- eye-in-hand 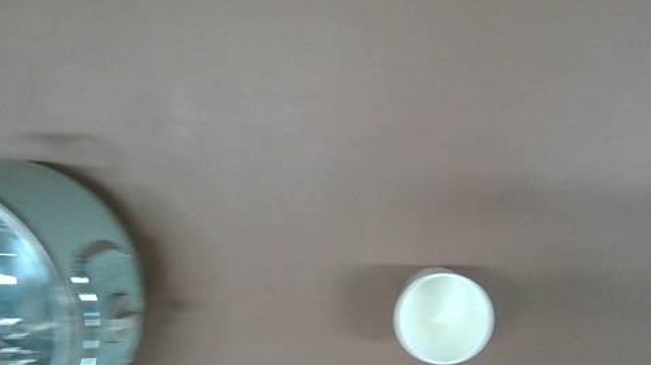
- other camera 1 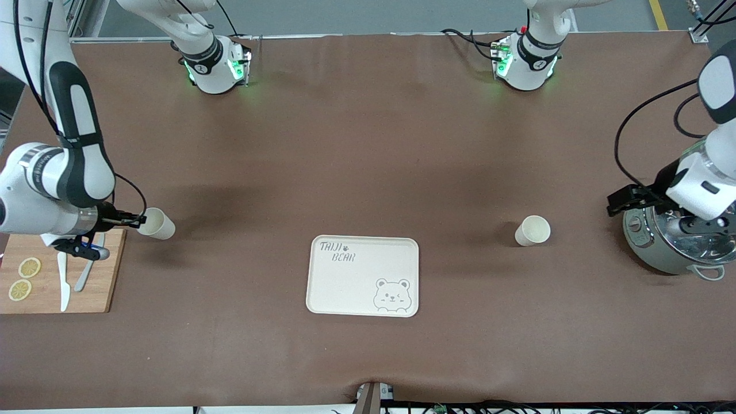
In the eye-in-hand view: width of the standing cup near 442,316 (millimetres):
81
